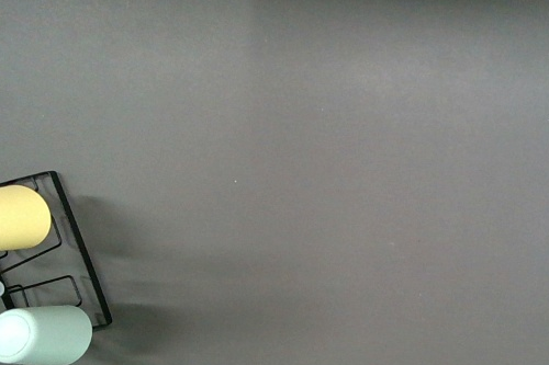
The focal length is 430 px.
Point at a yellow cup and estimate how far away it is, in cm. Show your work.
Position in the image: (12, 216)
Endpoints: (17, 185), (17, 249)
Size in the image = 249 - 185 = 64 px
Real size ~ 7.3 cm
Distance = focal length * real size / size in the image = 430 * 7.3 / 64 = 49.0 cm
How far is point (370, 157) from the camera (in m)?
0.561
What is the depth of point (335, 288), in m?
0.605
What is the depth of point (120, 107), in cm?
54.2
